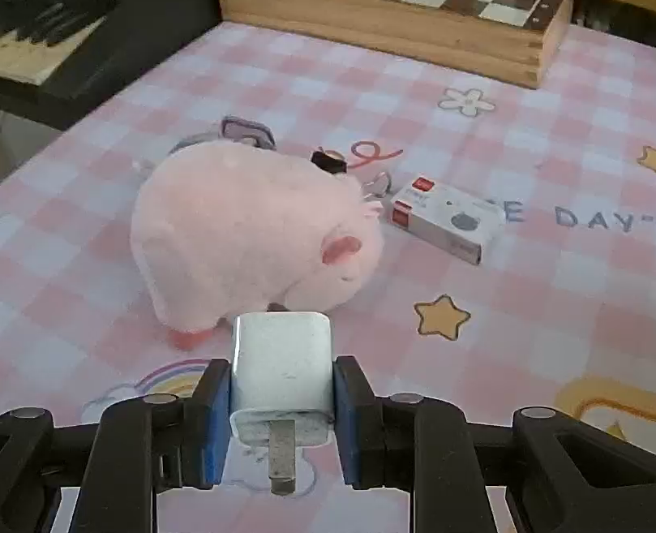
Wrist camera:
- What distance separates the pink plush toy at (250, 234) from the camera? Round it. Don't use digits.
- Twenty-four centimetres.
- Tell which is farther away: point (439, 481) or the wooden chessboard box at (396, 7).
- The wooden chessboard box at (396, 7).
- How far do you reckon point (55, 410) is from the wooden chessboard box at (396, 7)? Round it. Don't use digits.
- Thirty-five centimetres.
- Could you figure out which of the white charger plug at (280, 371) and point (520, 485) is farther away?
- The white charger plug at (280, 371).
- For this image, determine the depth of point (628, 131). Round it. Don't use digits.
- Thirty-seven centimetres.
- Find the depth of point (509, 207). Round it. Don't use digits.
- Thirty-three centimetres.
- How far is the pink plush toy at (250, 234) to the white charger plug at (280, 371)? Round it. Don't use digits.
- Twelve centimetres.
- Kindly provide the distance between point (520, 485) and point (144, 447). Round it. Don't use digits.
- Five centimetres.
